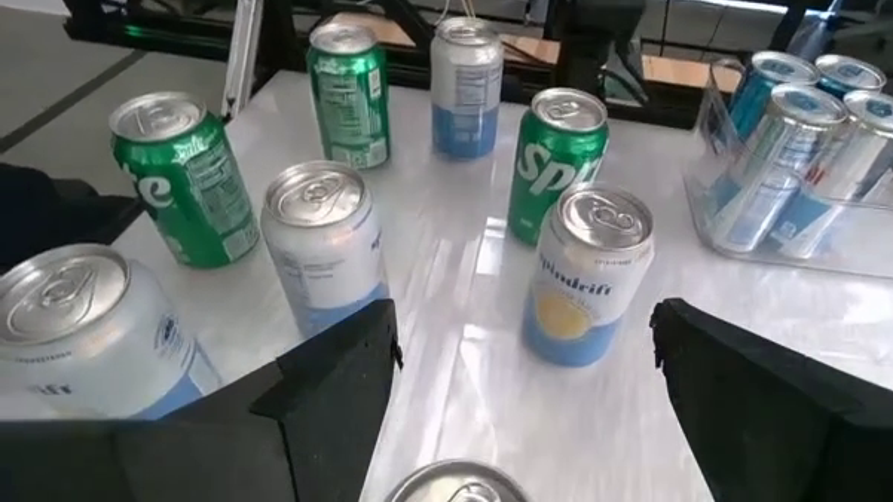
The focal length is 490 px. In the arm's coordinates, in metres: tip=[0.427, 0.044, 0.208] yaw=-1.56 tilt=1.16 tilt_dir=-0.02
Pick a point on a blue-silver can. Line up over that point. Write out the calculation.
Blue-silver can: at (467, 51)
Where the gripper would land: (498, 466)
Error right in the image ≈ -0.021 m
Error up in the image ≈ 0.336 m
Image right, in the arm's axes = (cos(yaw), sin(yaw)) = (cos(-1.56), sin(-1.56)) = (0.011, -1.000)
Image up, in the arm's axes = (-sin(yaw), cos(yaw)) = (1.000, 0.011)
Move = error right × image right + error up × image up = -0.021 × (0.011, -1.000) + 0.336 × (1.000, 0.011) = (0.336, 0.025) m
Target = tip + move = (0.427, 0.044) + (0.336, 0.025) = (0.763, 0.069) m
Distance to move = √(0.336² + 0.025²) = 0.337 m
Lined up before moving (within 0.02 m)? 0.337 ≥ 0.02, so no
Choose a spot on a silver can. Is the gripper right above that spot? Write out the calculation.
Silver can: at (321, 229)
Where the gripper would land: (498, 466)
Error right in the image ≈ -0.090 m
Error up in the image ≈ 0.115 m
Image right, in the arm's axes = (cos(yaw), sin(yaw)) = (cos(-1.56), sin(-1.56)) = (0.011, -1.000)
Image up, in the arm's axes = (-sin(yaw), cos(yaw)) = (1.000, 0.011)
Move = error right × image right + error up × image up = -0.090 × (0.011, -1.000) + 0.115 × (1.000, 0.011) = (0.114, 0.091) m
Target = tip + move = (0.427, 0.044) + (0.114, 0.091) = (0.541, 0.135) m
Distance to move = √(0.114² + 0.091²) = 0.146 m
Lined up (within 0.02 m)? 0.146 ≥ 0.02, so no
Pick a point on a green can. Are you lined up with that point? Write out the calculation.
Green can: at (173, 153)
Where the gripper would land: (498, 466)
Error right in the image ≈ -0.197 m
Error up in the image ≈ 0.181 m
Image right, in the arm's axes = (cos(yaw), sin(yaw)) = (cos(-1.56), sin(-1.56)) = (0.011, -1.000)
Image up, in the arm's axes = (-sin(yaw), cos(yaw)) = (1.000, 0.011)
Move = error right × image right + error up × image up = -0.197 × (0.011, -1.000) + 0.181 × (1.000, 0.011) = (0.179, 0.199) m
Target = tip + move = (0.427, 0.044) + (0.179, 0.199) = (0.606, 0.243) m
Distance to move = √(0.179² + 0.199²) = 0.268 m
Lined up (within 0.02 m)? 0.268 ≥ 0.02, so no
